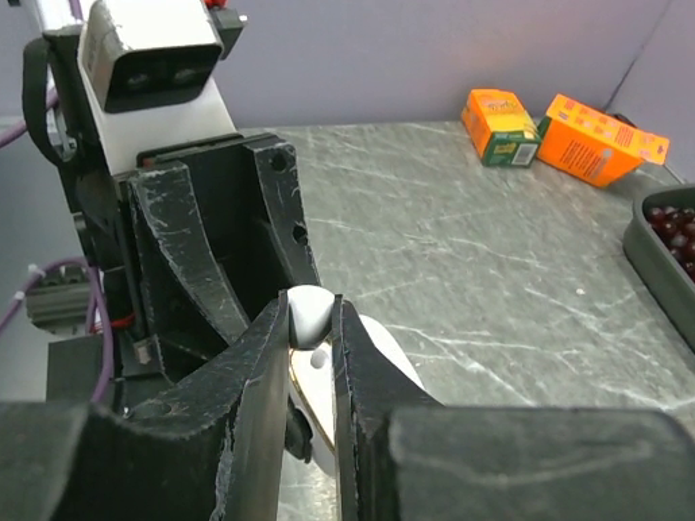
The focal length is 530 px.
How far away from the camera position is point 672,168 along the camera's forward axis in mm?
848

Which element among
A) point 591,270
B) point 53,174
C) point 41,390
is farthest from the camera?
point 591,270

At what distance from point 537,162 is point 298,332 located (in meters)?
0.710

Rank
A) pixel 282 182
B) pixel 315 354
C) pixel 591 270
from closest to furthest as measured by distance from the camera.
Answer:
pixel 315 354 → pixel 282 182 → pixel 591 270

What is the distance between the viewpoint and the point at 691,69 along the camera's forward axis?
0.790 meters

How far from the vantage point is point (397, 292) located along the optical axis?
1.887ft

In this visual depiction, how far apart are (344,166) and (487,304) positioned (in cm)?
25.6

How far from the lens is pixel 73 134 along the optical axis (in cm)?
27.0

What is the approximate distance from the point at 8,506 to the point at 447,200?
0.678 metres

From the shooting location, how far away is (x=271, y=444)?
0.103 meters

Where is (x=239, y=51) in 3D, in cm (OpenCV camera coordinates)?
(-13.8, -26.6, 66.3)

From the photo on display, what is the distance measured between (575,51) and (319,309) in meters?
0.840

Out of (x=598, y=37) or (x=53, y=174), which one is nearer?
(x=53, y=174)

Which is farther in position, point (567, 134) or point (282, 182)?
point (567, 134)

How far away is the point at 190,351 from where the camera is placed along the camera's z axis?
8.80 inches

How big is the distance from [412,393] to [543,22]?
2.678 ft

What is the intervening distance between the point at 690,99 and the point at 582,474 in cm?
95.1

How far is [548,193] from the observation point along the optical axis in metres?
0.730

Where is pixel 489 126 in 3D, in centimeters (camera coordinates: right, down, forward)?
(19.4, -18.5, 72.9)

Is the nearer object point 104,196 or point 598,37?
point 104,196

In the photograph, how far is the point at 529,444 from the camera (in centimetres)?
3.3

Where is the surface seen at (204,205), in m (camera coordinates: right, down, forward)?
(-0.061, -0.024, 0.225)

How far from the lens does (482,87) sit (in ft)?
2.697
